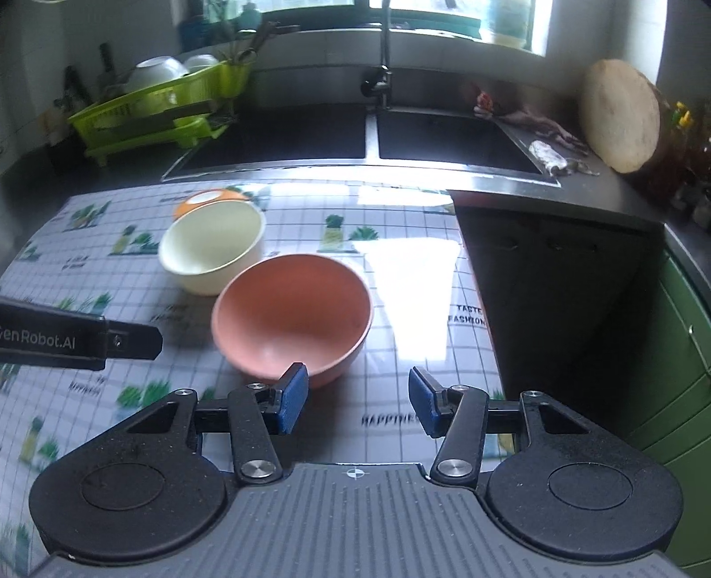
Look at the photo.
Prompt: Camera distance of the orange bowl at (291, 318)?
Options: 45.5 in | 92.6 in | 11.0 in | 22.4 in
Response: 11.0 in

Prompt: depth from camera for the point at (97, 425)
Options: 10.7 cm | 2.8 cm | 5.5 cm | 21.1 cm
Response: 21.1 cm

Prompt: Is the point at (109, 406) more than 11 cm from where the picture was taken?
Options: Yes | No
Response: Yes

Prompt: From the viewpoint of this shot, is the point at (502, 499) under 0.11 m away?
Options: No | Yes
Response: Yes

